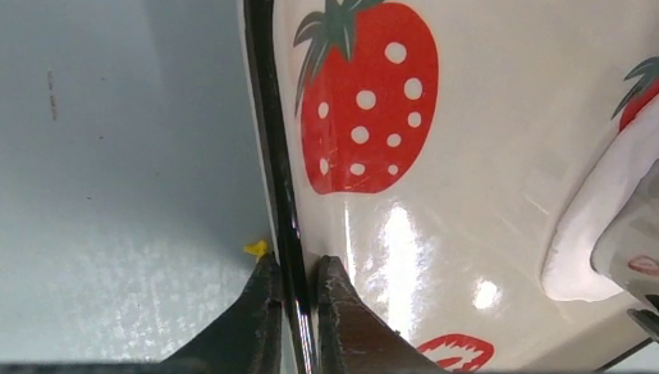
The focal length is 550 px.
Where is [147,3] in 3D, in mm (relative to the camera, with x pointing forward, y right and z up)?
(99, -33, 33)

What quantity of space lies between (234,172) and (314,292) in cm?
3.5

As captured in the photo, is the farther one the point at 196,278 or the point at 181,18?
the point at 196,278

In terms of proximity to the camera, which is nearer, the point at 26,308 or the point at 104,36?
the point at 104,36

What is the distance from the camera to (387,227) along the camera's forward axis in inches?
6.37

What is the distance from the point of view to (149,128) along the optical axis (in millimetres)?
112

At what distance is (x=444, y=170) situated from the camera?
161 millimetres

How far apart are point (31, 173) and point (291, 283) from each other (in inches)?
2.28

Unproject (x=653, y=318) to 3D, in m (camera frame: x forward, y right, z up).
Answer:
(0.210, 0.122, -0.050)

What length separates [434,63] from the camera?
137 millimetres

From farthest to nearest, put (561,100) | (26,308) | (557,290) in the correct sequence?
1. (557,290)
2. (561,100)
3. (26,308)

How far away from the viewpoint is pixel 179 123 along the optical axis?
0.114 meters

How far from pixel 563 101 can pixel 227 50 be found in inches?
4.34

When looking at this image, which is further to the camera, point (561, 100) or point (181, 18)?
point (561, 100)

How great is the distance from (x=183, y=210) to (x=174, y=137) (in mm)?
19

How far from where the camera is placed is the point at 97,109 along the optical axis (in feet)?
0.342

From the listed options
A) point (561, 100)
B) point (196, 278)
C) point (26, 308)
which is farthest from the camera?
point (561, 100)

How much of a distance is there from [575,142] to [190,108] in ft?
0.433

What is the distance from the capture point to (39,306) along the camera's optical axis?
4.75 inches

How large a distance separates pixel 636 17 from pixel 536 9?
0.043 m

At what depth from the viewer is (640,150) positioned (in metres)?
0.203

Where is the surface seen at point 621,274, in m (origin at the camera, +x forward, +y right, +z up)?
(0.216, 0.113, -0.034)

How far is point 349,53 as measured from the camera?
12.4 cm
